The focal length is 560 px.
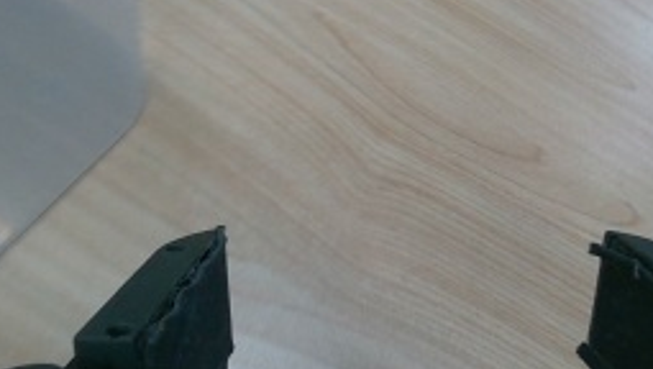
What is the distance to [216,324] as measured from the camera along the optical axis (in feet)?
0.312

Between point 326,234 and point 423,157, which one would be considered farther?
point 423,157

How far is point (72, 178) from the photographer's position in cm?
15.8

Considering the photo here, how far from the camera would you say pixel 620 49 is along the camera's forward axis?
0.239 m

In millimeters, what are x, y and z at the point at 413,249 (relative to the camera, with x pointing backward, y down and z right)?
(-170, 20, 27)

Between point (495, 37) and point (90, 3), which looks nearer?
point (90, 3)

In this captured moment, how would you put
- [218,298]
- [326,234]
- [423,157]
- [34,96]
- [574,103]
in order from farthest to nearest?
[574,103] → [423,157] → [326,234] → [34,96] → [218,298]

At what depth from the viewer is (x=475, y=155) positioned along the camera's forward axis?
0.194 meters

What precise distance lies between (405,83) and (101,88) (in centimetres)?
10.3

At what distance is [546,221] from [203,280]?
136 mm

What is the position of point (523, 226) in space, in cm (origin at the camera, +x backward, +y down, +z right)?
(-18.3, 1.4, 6.7)

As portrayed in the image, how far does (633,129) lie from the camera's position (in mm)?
217

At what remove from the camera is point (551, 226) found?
185 millimetres

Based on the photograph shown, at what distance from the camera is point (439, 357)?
0.154 meters

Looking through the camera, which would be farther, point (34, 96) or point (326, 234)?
point (326, 234)

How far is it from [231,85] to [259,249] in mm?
59

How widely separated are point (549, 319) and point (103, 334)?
5.55 inches

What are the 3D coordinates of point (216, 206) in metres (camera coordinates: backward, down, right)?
(-0.165, 0.007, -0.032)

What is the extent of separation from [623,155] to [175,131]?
164mm

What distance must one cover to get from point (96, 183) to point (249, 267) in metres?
0.050

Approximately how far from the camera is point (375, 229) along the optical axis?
0.562ft

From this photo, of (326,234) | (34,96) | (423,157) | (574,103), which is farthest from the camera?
(574,103)

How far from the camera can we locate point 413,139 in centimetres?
19.2
